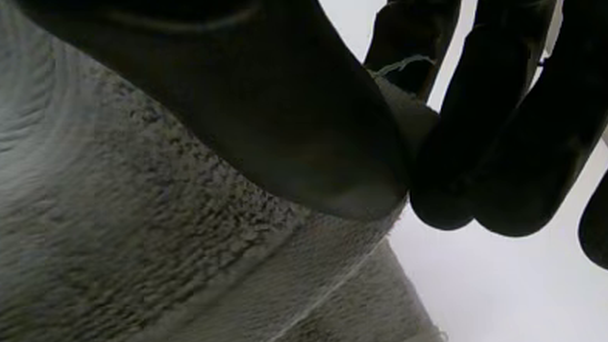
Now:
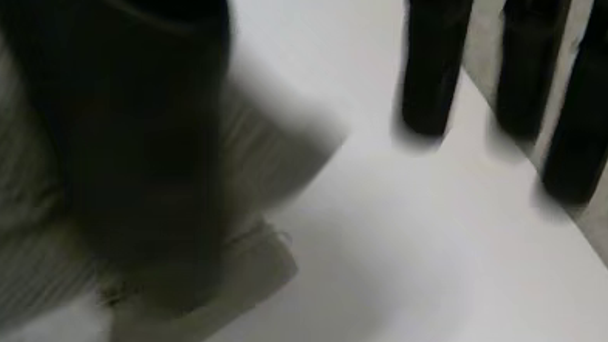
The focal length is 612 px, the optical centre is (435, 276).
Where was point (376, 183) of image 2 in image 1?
[557, 282]
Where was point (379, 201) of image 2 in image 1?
[558, 296]
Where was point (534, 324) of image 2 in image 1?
out of view
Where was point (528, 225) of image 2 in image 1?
out of view
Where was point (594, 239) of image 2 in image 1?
out of view
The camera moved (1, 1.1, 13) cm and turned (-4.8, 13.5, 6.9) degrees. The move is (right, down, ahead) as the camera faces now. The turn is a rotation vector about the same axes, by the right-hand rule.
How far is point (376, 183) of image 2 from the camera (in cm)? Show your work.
Match in image 1: (557, 282)
Lens distortion: small
With the camera's turn undone = (557, 282) rotated by (4.8, -13.5, -6.9) degrees = (408, 225)
Parallax in y = 225 - 183 = 42 px
Pixels from centre = 225 - 276 = -51 px
Depth = (focal length * move down - pixels from centre * move ahead) / parallax = (612 * 1.1 - (-51) * 13) / 42 = (673.2 - (-663)) / 42 = 1336.2 / 42 = 31.8 cm
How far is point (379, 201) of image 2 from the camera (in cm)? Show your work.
Match in image 1: (558, 296)
Lens distortion: small
With the camera's turn undone = (558, 296) rotated by (4.8, -13.5, -6.9) degrees = (411, 239)
Parallax in y = 239 - 201 = 38 px
Pixels from centre = 239 - 276 = -37 px
Depth = (focal length * move down - pixels from centre * move ahead) / parallax = (612 * 1.1 - (-37) * 13) / 38 = (673.2 - (-481)) / 38 = 1154.2 / 38 = 30.4 cm
